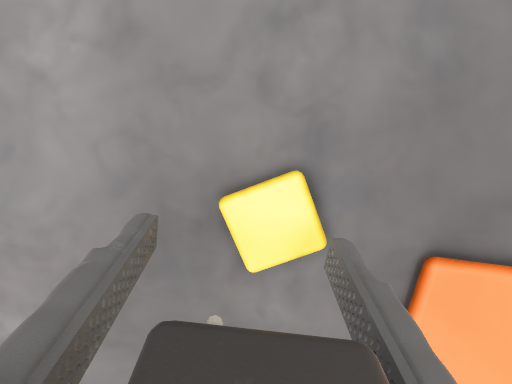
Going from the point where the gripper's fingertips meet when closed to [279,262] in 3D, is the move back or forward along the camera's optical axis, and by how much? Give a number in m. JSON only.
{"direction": "forward", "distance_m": 0.035}

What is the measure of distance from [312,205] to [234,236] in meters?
0.047

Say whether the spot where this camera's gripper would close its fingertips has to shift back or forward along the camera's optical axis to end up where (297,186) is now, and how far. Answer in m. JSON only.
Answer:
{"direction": "forward", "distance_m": 0.020}

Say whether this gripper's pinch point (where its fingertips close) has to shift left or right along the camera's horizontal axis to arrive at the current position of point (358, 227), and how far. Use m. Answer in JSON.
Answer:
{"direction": "right", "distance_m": 0.066}

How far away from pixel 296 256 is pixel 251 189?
4.7 centimetres

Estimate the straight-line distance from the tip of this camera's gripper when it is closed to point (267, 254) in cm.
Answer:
3.7

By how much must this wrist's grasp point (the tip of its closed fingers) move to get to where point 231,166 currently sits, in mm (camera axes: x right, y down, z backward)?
(-8, -38, -27)

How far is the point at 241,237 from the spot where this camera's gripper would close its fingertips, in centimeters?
2.9

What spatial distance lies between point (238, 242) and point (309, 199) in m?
0.046

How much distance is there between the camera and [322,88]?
0.182 metres

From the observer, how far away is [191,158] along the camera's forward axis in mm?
192

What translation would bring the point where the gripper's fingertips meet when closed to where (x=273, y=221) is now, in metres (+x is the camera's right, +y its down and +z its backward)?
(0.016, -0.008, -0.027)

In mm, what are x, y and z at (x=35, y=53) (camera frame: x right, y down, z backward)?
(-110, -69, -174)

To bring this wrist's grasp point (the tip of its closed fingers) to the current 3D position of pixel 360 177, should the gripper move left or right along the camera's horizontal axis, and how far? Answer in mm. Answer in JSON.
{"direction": "right", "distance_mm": 64}

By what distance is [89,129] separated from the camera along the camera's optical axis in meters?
0.186

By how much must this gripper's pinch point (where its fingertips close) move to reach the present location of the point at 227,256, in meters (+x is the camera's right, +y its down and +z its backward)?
(-0.011, 0.015, -0.044)

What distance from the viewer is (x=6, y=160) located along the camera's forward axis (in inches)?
7.51

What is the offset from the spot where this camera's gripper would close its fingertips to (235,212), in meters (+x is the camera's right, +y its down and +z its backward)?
(-0.005, -0.013, -0.025)

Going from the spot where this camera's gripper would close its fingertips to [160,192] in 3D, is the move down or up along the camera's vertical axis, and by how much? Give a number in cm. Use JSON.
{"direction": "up", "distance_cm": 2.4}

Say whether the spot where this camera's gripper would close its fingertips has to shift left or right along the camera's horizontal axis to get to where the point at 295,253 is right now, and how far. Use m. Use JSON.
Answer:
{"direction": "right", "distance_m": 0.028}
